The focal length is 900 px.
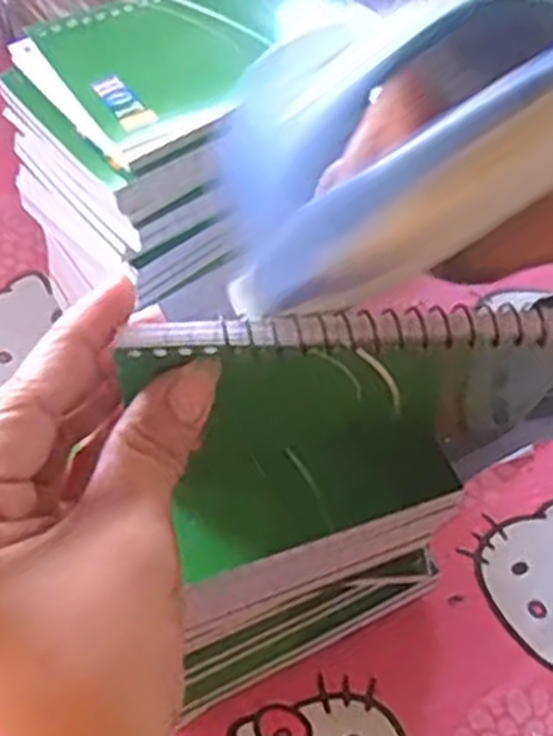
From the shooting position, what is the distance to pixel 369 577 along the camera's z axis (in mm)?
350

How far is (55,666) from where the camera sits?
194mm

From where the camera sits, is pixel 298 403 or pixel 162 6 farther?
pixel 162 6

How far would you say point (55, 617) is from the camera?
0.20m

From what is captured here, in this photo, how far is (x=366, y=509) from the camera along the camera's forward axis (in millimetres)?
291

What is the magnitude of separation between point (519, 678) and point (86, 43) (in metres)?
0.31

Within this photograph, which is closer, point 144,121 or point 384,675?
point 144,121

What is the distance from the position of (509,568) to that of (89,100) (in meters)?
0.27

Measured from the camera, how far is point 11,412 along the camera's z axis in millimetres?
212

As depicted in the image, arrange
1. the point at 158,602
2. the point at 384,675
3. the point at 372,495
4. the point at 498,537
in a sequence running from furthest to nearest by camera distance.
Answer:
the point at 498,537 → the point at 384,675 → the point at 372,495 → the point at 158,602

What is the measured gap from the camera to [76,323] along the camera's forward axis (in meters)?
0.22

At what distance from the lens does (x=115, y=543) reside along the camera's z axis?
0.21 m

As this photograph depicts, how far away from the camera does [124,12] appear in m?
0.38

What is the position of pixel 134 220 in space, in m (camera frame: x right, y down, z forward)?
(-0.052, -0.054, 0.334)

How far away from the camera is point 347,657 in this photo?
0.38 metres

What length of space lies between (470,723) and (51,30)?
0.33m

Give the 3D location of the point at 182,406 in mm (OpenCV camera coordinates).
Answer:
(-25, 10, 239)

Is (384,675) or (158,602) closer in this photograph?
(158,602)

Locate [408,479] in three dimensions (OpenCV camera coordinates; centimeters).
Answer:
(4.4, 3.7, 29.9)

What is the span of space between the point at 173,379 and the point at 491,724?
8.70 inches

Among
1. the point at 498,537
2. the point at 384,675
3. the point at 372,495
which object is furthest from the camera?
the point at 498,537

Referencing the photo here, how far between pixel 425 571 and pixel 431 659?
0.05m
